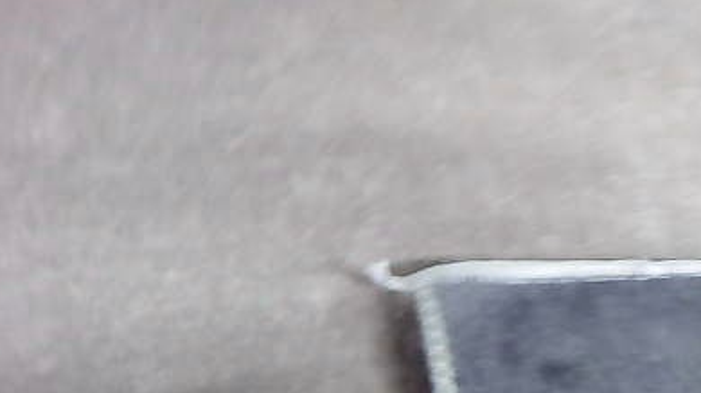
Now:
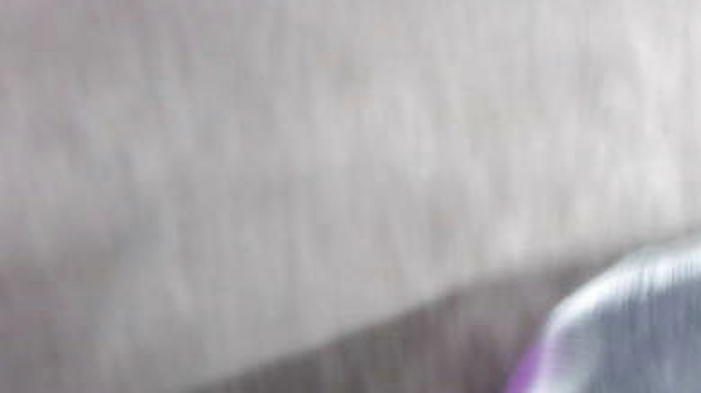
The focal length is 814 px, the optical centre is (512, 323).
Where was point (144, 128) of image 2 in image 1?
[368, 180]
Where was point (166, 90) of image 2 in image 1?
[377, 167]
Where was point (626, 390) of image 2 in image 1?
[629, 336]
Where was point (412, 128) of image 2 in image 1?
[491, 189]
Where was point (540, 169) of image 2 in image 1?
[567, 214]
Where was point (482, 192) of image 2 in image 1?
[531, 221]
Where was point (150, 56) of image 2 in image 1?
[371, 154]
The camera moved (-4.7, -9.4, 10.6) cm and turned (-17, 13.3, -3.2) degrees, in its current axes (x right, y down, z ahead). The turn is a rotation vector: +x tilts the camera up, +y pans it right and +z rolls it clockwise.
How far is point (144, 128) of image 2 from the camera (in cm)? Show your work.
Match in image 1: (368, 180)
Lens distortion: small
Corrected for the turn = (368, 180) rotated by (17, -13.3, 3.2) degrees = (148, -131)
Disparity in y = -131 - 128 = -259 px
Pixels from centre = -131 - 323 = -454 px
Depth = (focal length · move down - pixels from centre · move ahead) / disparity = (814 · (-9.4) - (-454) · 10.6) / (-259) = (-7651.6 - (-4812.4)) / (-259) = -2839.2 / (-259) = 11.0 cm
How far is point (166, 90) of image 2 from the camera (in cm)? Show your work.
Match in image 1: (377, 167)
Lens distortion: small
Corrected for the turn = (377, 167) rotated by (17, -13.3, 3.2) degrees = (159, -146)
Disparity in y = -146 - 90 = -236 px
Pixels from centre = -146 - 323 = -469 px
Depth = (focal length · move down - pixels from centre · move ahead) / disparity = (814 · (-9.4) - (-469) · 10.6) / (-236) = (-7651.6 - (-4971.4)) / (-236) = -2680.2 / (-236) = 11.4 cm
